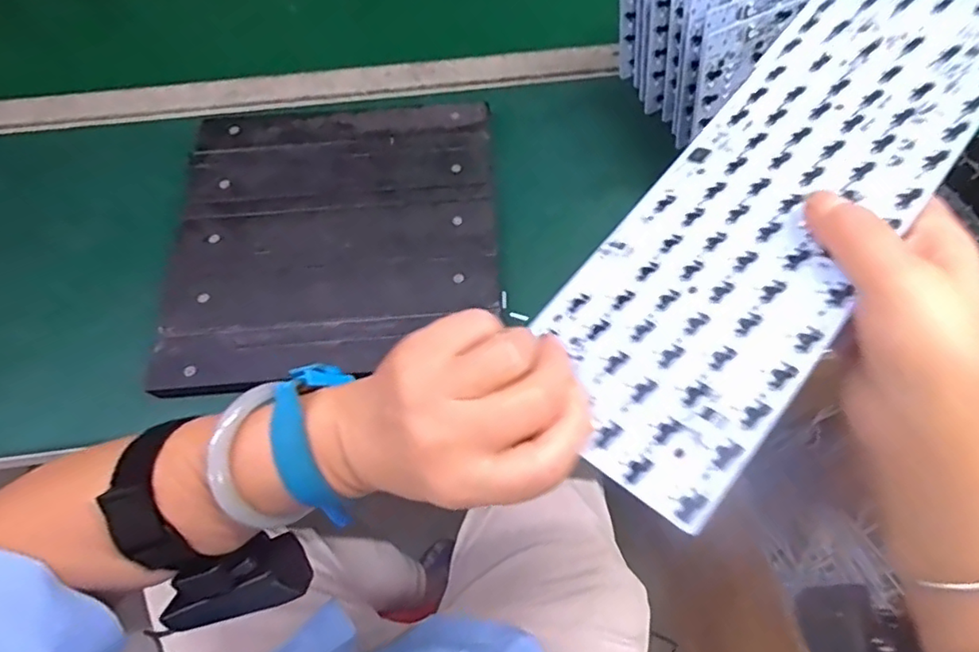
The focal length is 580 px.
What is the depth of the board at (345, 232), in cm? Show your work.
Opposite edges: (162, 292), (503, 292)
True span ≈ 27.1 cm
Span in pixels = 503 - 162 = 341 px
Depth = focal length * true span / span in pixels = 580 * 27.1 / 341 = 46.1 cm
